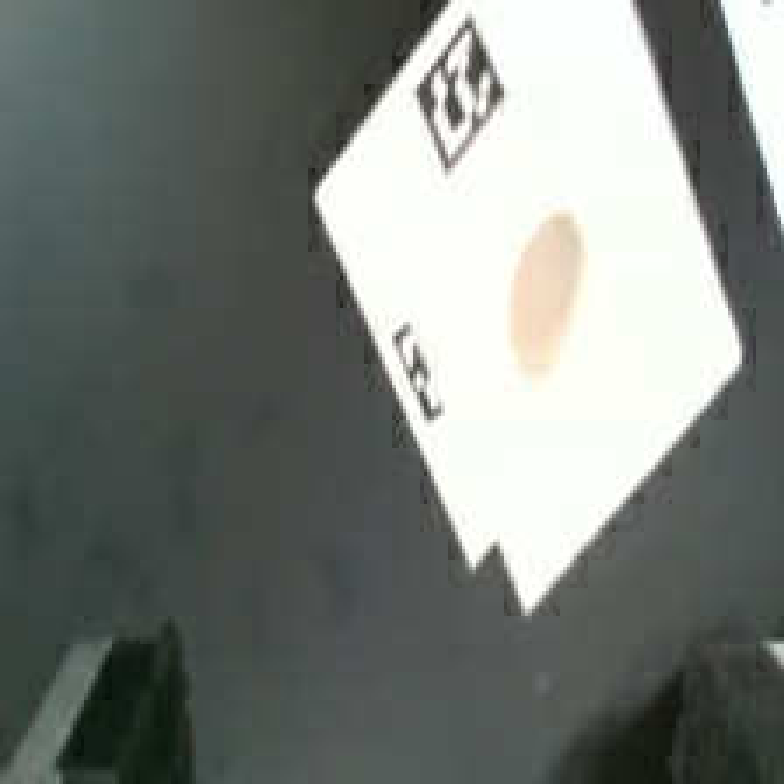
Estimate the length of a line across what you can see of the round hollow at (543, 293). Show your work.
Actual span ≈ 2.1 cm
Edges: (512, 285), (572, 302)
Apparent span = √((572 − 512)² + (302 − 285)²) = 62 px
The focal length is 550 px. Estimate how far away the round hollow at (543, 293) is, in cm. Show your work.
Distance from the camera = focal length × actual span / apparent span = 550 × 2.1 / 62 = 18.6 cm
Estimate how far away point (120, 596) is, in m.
0.197
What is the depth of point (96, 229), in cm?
17.9
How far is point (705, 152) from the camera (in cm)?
18.0
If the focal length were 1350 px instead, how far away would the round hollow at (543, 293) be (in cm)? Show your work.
Distance from the camera = focal length × actual span / apparent span = 1350 × 2.1 / 62 = 45.7 cm
